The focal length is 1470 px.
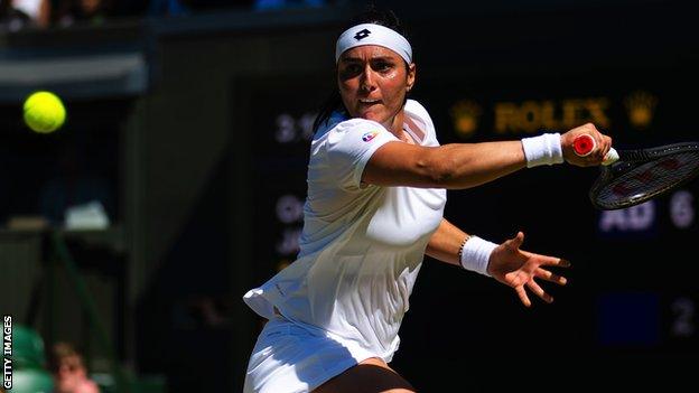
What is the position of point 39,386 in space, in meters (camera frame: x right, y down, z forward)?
(-1.92, 1.18, 9.12)

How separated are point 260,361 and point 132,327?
684 cm

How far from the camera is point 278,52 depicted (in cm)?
1013

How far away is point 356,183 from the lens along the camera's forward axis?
4.14 metres

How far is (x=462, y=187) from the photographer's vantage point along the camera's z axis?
157 inches

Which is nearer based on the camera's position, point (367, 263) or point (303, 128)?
point (367, 263)

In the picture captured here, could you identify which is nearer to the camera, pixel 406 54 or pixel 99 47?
pixel 406 54

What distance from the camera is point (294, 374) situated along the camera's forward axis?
4230 millimetres

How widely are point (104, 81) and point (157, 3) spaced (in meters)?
0.76

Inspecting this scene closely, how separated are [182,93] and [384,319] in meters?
6.63

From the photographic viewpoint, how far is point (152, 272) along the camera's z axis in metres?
10.9

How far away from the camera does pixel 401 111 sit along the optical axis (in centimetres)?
455

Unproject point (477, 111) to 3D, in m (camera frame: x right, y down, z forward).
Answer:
(0.77, -0.51, 8.77)

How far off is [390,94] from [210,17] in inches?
241

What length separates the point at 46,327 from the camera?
36.5 feet

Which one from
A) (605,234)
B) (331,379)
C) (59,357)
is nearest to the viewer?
(331,379)

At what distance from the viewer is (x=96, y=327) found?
10.7 m

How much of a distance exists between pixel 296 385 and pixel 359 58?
3.26ft

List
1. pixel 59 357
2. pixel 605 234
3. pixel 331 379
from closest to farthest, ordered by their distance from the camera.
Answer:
pixel 331 379 < pixel 605 234 < pixel 59 357

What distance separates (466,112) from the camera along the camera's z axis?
878cm

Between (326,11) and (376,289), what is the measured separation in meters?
5.72

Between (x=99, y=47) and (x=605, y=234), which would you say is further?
(x=99, y=47)

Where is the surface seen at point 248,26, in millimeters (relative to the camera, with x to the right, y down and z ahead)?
(-707, -1187, 10242)
